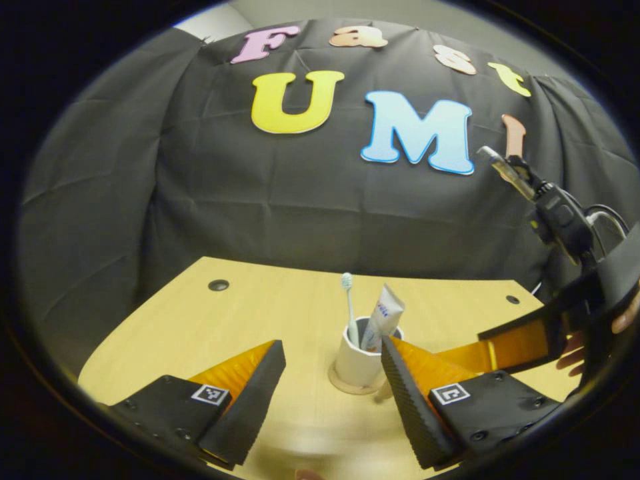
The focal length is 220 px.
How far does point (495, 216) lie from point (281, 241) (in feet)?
2.772

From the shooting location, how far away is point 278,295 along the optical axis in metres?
0.521

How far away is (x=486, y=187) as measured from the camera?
0.597 meters

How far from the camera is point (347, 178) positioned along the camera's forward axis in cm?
69.1

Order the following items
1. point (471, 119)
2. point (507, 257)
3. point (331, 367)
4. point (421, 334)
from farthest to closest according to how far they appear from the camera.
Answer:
point (507, 257) → point (471, 119) → point (421, 334) → point (331, 367)

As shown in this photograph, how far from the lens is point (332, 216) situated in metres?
0.734

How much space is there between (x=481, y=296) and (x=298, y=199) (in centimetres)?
73.5

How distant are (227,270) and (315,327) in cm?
35.6

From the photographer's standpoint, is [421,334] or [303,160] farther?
[303,160]

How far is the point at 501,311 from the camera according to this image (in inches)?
16.95

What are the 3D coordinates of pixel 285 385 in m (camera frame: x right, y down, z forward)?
(-0.061, 0.263, 0.262)

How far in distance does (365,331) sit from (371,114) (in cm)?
73.9

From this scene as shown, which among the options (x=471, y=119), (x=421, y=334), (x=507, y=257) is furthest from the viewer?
(x=507, y=257)

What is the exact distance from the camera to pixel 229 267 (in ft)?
2.075

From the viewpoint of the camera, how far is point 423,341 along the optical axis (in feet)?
1.203

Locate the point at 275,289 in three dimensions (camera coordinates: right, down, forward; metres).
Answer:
(-0.121, 0.149, 0.544)

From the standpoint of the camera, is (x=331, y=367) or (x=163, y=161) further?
(x=163, y=161)

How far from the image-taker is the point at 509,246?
0.648 meters

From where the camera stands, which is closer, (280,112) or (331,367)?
(331,367)

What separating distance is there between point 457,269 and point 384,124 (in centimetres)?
69.4

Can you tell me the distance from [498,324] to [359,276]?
469 millimetres

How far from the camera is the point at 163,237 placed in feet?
2.681

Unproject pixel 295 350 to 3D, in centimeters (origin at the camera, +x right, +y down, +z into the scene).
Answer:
(-5.0, 23.2, 34.6)
